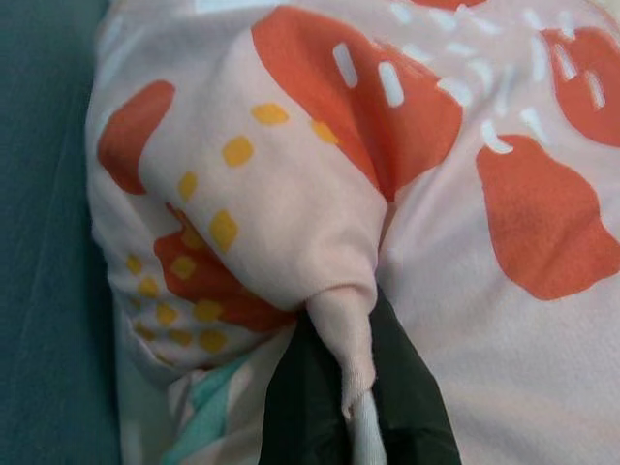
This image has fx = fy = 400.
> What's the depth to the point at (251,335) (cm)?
11 centimeters
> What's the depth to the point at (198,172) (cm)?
9 centimeters
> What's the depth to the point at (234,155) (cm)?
8 centimeters
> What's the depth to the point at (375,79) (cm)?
9 centimeters
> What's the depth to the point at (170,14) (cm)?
12 centimeters
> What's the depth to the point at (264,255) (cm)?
7 centimeters
